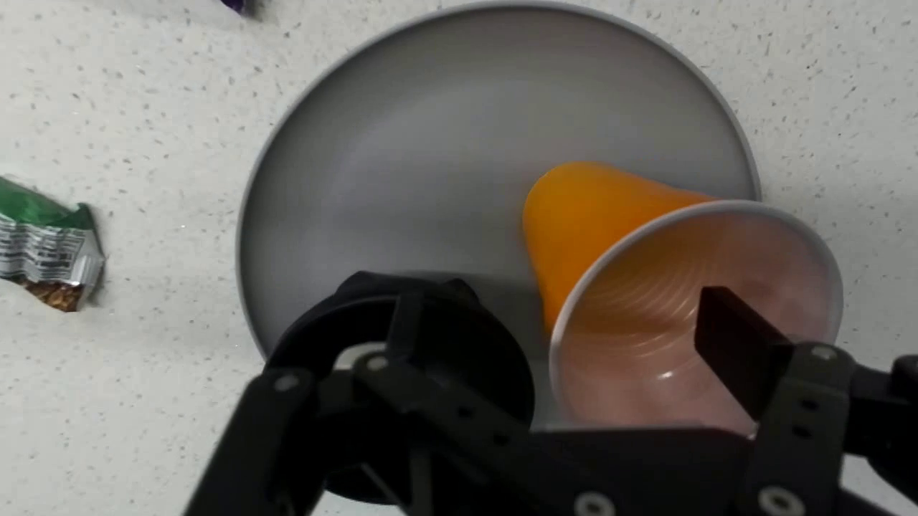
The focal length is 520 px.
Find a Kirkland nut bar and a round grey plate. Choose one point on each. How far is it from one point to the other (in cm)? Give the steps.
Kirkland nut bar: at (52, 259), depth ≈ 24.4 cm
Round grey plate: at (502, 90), depth ≈ 24.0 cm
Gap in the image plane ≈ 22.3 cm
Depth gap = 24.4 − 24.0 = 0.4 cm
Straight-line distance = √(gap in the image plane² + depth gap²) = √(22.3² + 0.4²) = 22.3 cm
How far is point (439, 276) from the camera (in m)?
0.280
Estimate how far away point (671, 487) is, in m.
0.079
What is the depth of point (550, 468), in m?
0.076
